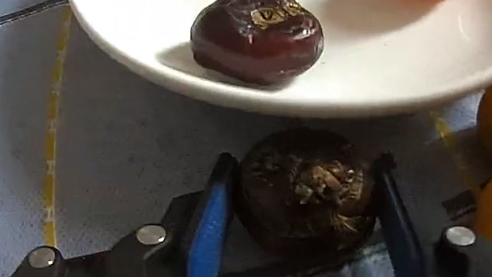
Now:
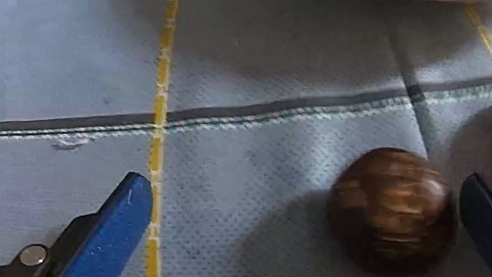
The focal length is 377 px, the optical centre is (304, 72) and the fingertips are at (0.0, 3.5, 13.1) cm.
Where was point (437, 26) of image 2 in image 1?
[381, 132]
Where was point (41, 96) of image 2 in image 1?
out of view
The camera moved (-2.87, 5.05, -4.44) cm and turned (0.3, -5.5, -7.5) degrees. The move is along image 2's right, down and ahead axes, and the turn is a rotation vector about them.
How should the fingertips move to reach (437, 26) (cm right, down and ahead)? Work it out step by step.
Same point in image 1: (381, 132)
Lens distortion: small
Corrected for the turn = (381, 132) rotated by (-0.3, 5.5, 7.5) degrees = (411, 148)
Disparity in y = 148 - 26 = 122 px
Pixels from centre = 148 - 72 = 76 px
Depth = (focal length * move down - pixels from centre * move ahead) / disparity = (377 * 5.05 - 76 * (-4.44)) / 122 = (1903.85 - (-337.44)) / 122 = 2241.29 / 122 = 18.4 cm
Right of the camera: about 6.8 cm
Down from the camera: about -2.3 cm
Offset = (right, down, depth) - fingertips = (6.8, -2.3, 18.4) - (0.0, 3.5, 13.1) = (6.8, -5.8, 5.3) cm
Is that point where the fingertips would close? no
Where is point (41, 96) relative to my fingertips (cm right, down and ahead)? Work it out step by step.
Same point in image 1: out of view, so can't triangulate
Depth: about 14.6 cm
Right of the camera: about -12.4 cm
Down from the camera: about 1.2 cm
Offset = (right, down, depth) - fingertips = (-12.4, 1.2, 14.6) - (0.0, 3.5, 13.1) = (-12.4, -2.3, 1.5) cm
Is that point where the fingertips would close? no
